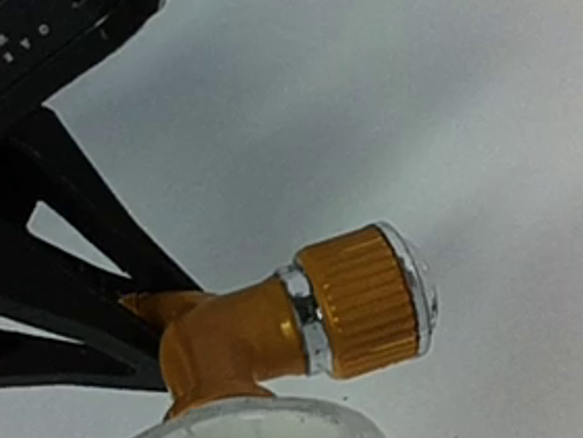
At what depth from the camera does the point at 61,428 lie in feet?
1.110

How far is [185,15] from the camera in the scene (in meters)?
0.456

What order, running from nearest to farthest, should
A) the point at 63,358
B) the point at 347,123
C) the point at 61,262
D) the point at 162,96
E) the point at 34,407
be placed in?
the point at 61,262
the point at 63,358
the point at 34,407
the point at 347,123
the point at 162,96

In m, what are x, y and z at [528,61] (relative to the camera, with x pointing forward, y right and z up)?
(0.401, 0.141, 0.091)

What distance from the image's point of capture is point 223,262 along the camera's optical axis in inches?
14.55

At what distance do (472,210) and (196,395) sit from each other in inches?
9.07

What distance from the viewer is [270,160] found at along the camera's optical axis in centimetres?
39.4

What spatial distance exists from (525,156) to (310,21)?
0.529ft

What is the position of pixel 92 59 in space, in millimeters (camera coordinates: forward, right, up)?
(127, -37, 29)

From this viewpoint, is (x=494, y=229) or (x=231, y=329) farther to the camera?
(x=494, y=229)

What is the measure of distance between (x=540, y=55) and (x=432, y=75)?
0.224ft

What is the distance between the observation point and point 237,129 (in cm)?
40.7

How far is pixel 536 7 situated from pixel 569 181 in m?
0.127

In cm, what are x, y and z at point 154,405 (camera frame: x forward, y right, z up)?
(33.8, -6.6, -9.2)

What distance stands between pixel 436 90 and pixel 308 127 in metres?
0.077

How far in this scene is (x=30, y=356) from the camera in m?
0.195

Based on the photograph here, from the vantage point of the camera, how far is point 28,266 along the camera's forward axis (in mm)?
168

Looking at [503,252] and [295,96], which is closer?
[503,252]

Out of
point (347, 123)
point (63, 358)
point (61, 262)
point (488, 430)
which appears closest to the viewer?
point (61, 262)

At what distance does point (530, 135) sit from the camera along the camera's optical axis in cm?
37.7

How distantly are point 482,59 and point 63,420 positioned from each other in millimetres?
308

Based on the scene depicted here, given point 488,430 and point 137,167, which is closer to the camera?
point 488,430

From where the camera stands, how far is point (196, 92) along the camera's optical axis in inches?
16.75
